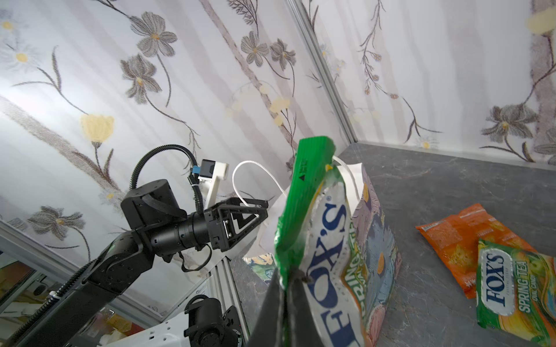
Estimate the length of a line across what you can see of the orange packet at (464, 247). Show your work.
True size ~ 12.4 cm
Edge pixels: (444, 263), (499, 221)
Size in pixels = sqrt((499 - 444)**2 + (263 - 221)**2) = 69 px
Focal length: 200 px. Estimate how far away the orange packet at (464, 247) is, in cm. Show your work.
Distance = focal length * true size / size in pixels = 200 * 12.4 / 69 = 35.9 cm
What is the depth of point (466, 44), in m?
0.433
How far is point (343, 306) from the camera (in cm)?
9.2
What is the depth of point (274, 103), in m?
0.750
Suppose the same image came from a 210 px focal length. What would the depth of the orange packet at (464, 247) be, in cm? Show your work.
Distance = focal length * true size / size in pixels = 210 * 12.4 / 69 = 37.7 cm
